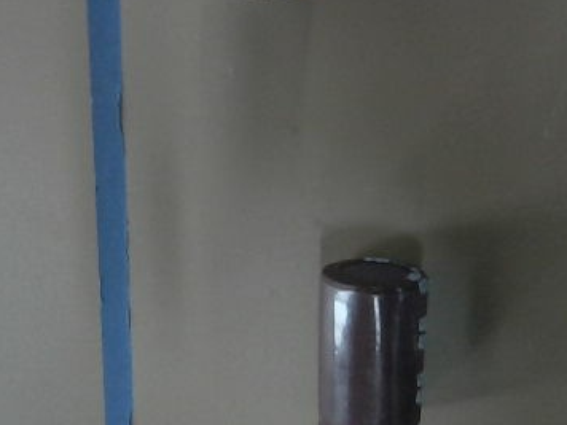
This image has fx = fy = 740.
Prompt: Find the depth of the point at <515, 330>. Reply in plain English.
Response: From the lens, the point at <515, 330> is about 223mm away.

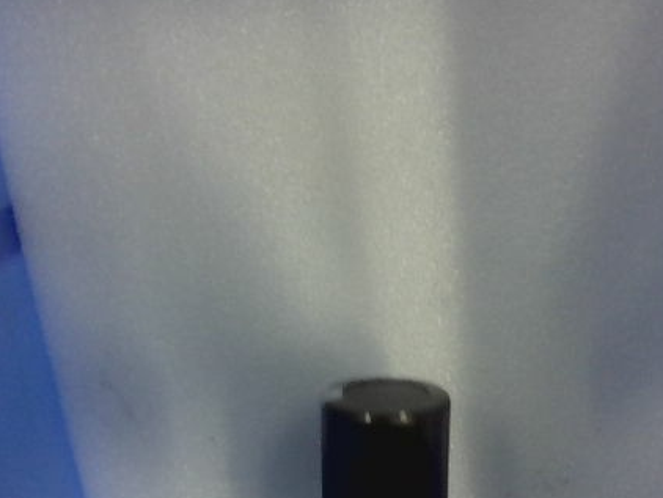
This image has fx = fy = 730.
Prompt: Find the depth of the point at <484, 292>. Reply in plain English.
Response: From the lens, the point at <484, 292> is about 196mm away.

